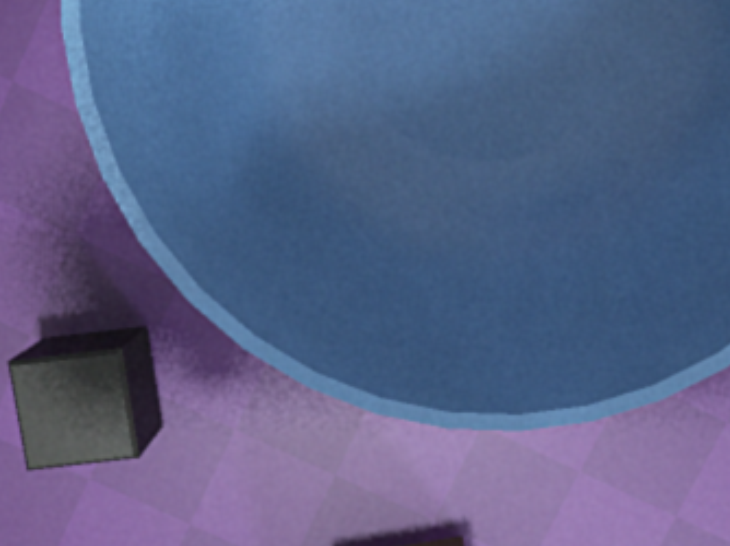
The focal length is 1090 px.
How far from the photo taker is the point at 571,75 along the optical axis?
22.8 cm

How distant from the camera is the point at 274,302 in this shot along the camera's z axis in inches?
7.94

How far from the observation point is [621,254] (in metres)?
0.219

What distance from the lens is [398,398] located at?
19.0cm

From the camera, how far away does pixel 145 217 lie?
186 millimetres

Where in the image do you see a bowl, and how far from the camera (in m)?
(501, 49), 0.228 m

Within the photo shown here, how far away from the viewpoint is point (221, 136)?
0.215 m

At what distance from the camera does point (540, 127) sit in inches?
9.05

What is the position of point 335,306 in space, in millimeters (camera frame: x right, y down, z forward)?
(-6, 7, 210)

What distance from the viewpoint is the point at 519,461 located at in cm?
24.6
